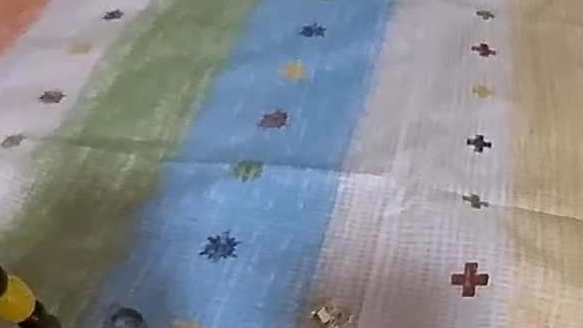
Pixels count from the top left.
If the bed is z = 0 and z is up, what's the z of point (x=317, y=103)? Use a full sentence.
Relative to the bed, the height of point (x=317, y=103) is 0.000 m.
